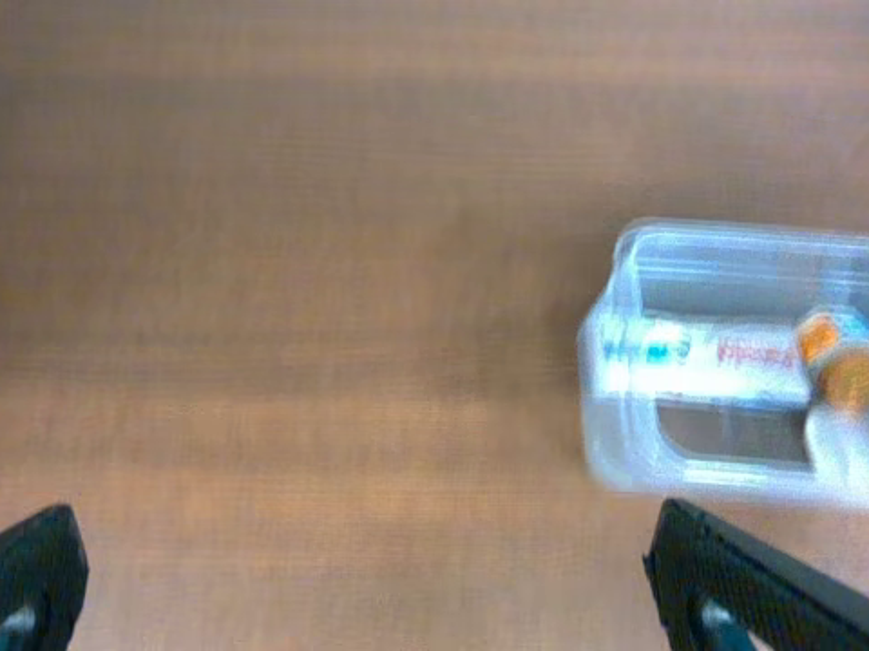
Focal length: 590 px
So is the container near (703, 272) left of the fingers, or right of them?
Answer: Going by the photo, right.
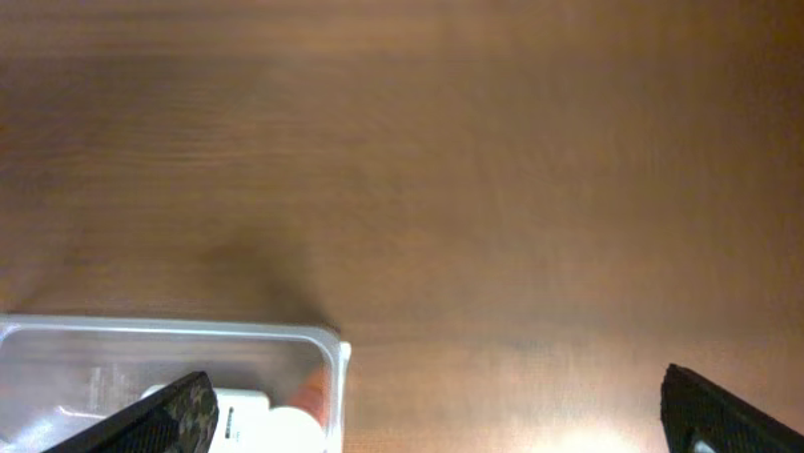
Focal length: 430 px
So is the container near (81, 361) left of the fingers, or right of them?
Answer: Going by the photo, left.
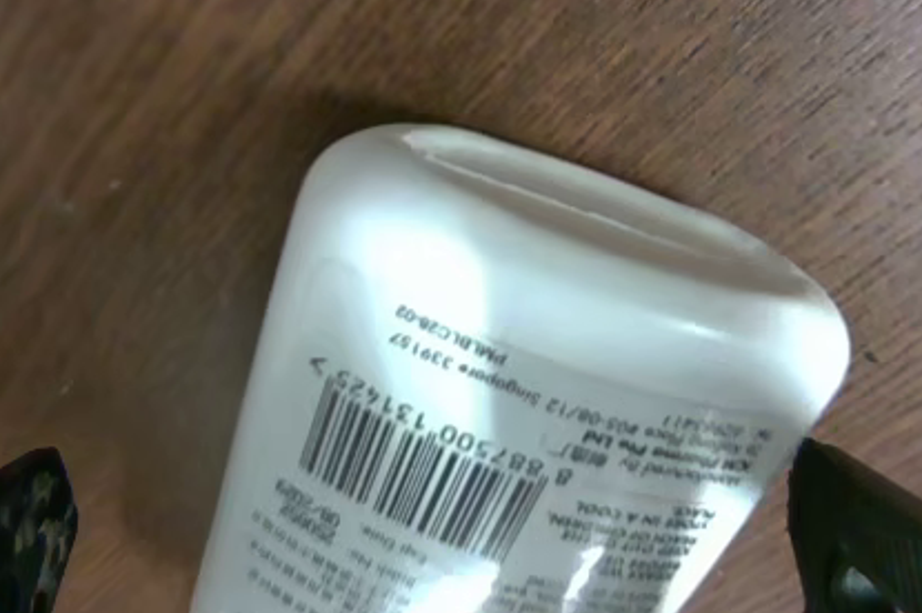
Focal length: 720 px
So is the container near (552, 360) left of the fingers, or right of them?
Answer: Going by the photo, right.
